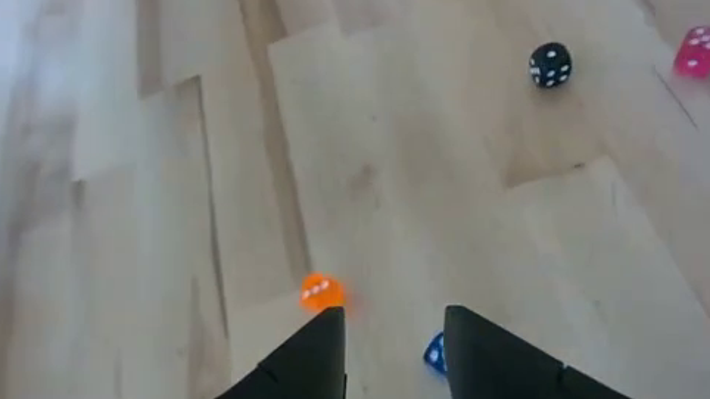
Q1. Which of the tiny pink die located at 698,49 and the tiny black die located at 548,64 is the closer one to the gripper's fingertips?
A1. The tiny black die

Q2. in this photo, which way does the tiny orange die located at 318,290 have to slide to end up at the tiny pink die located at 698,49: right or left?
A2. Right

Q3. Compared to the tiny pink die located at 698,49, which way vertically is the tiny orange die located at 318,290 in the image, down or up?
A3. Down

